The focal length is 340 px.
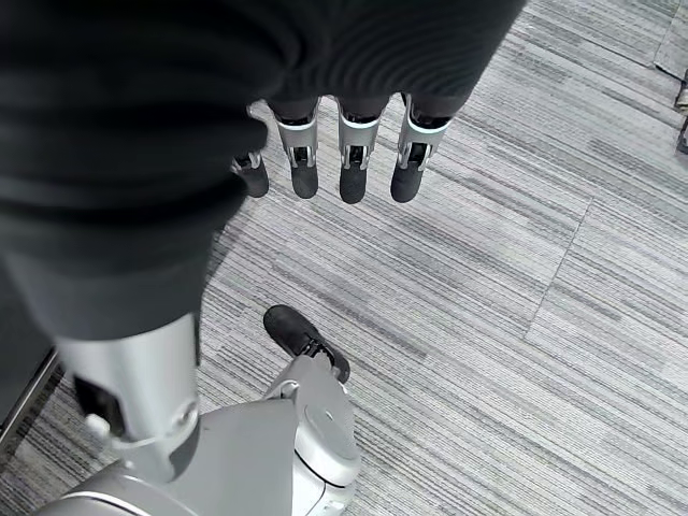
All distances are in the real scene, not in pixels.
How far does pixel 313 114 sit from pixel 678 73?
954 mm

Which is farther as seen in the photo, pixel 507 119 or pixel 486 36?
pixel 507 119

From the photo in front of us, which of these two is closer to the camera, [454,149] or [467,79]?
[467,79]

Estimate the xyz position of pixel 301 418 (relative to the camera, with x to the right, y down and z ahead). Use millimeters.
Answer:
(-22, 120, 282)

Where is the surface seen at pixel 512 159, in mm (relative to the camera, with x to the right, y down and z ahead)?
(351, -218, 655)

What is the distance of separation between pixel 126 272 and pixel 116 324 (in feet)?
0.039

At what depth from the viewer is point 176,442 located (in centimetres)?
8.5

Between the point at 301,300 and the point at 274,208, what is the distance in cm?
18.5

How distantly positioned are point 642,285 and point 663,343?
104 millimetres

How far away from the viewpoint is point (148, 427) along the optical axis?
79mm

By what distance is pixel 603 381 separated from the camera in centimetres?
57.7

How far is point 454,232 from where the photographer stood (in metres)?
0.632

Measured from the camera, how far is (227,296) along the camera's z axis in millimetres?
616

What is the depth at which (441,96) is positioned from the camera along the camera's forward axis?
9.6 centimetres

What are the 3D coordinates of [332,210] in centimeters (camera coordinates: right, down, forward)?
(0.8, -12.0, 64.2)

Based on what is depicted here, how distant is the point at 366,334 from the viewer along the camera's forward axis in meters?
0.604

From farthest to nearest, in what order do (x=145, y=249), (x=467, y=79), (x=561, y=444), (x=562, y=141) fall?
(x=562, y=141) → (x=561, y=444) → (x=467, y=79) → (x=145, y=249)

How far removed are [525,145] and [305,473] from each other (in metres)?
0.686

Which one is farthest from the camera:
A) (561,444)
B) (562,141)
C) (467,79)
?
(562,141)

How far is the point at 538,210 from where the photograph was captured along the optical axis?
0.636 metres

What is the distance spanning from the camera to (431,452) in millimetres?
568

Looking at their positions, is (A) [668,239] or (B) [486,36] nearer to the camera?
(B) [486,36]

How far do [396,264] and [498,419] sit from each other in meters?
0.310
